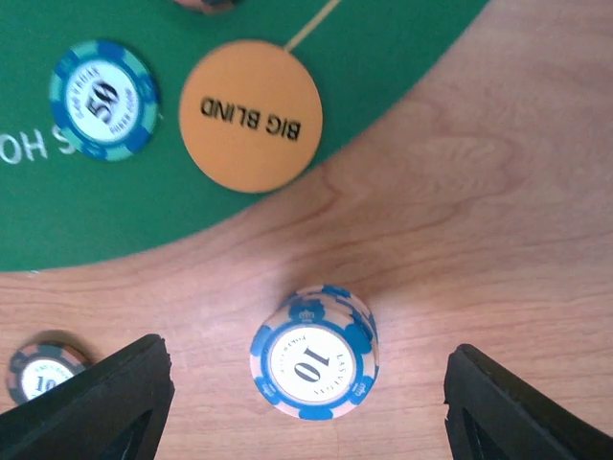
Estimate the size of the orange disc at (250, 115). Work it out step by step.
Actual size ≈ 4.9 cm
Endpoints: (250, 40), (250, 192)
Apparent size = 192 − 40 = 152 px
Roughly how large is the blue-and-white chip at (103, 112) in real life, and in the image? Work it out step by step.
Actual size ≈ 4.0 cm
Endpoints: (103, 40), (103, 159)
Apparent size = 159 − 40 = 119 px
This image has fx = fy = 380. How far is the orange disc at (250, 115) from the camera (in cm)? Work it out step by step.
Depth = focal length × actual size / apparent size = 380 × 4.9 / 152 = 12.3 cm
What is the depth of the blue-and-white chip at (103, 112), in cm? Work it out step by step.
Depth = focal length × actual size / apparent size = 380 × 4.0 / 119 = 12.8 cm
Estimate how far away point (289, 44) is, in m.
0.12
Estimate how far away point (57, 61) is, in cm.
13.3
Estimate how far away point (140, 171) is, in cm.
13.8
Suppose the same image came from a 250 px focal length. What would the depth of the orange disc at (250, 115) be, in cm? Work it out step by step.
Depth = focal length × actual size / apparent size = 250 × 4.9 / 152 = 8.1 cm
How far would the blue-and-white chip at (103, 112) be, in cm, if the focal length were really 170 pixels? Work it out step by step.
Depth = focal length × actual size / apparent size = 170 × 4.0 / 119 = 5.7 cm
